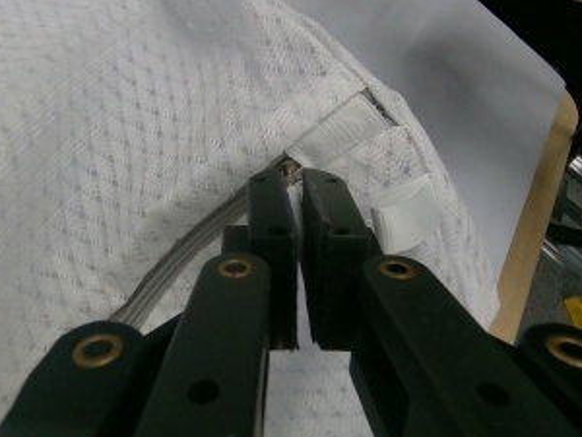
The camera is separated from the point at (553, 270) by 52 in.
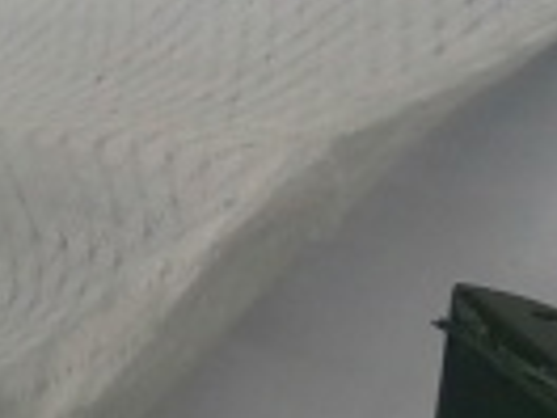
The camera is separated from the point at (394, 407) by 6 in.
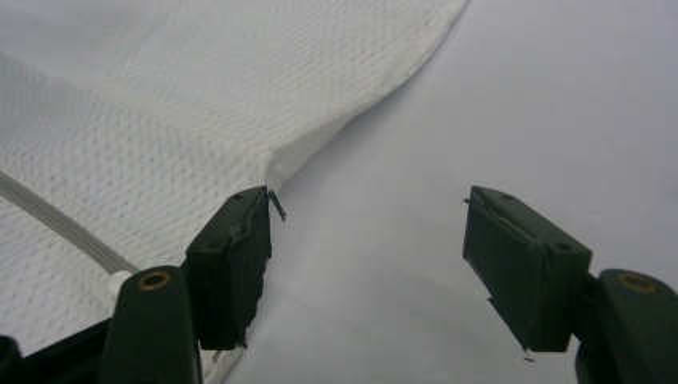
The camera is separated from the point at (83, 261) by 7 in.
